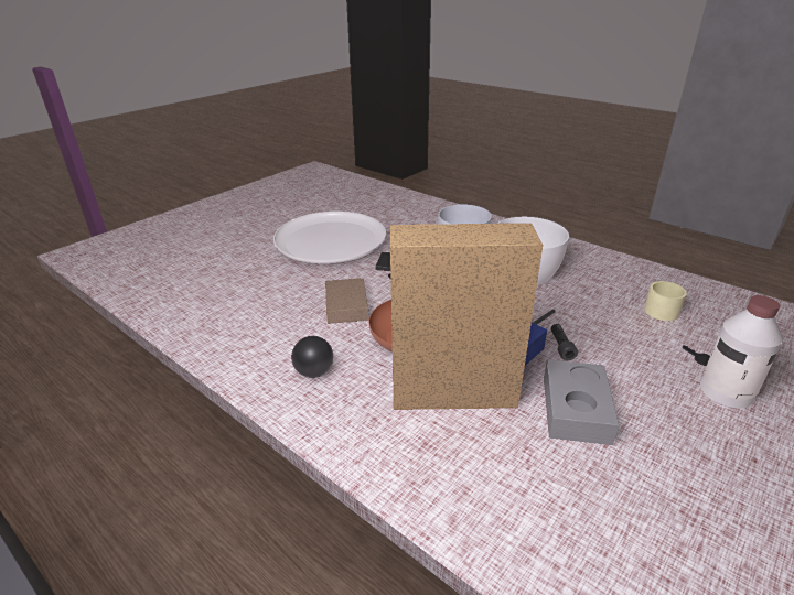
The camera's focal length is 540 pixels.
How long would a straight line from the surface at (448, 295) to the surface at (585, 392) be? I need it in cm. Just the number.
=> 22.1
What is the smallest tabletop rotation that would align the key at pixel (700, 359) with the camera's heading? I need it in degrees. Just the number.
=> 45
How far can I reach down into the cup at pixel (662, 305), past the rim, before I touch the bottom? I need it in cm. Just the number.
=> 3.6
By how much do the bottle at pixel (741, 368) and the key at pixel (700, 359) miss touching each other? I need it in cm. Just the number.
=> 1.8
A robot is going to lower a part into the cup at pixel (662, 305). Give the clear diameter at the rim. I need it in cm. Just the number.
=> 4.5
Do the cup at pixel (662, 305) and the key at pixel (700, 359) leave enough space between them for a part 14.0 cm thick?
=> no
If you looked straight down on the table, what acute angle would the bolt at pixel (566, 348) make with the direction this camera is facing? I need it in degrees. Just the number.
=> 3
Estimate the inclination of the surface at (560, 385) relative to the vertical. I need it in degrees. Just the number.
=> 90
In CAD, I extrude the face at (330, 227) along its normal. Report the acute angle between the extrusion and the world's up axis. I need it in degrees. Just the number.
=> 0
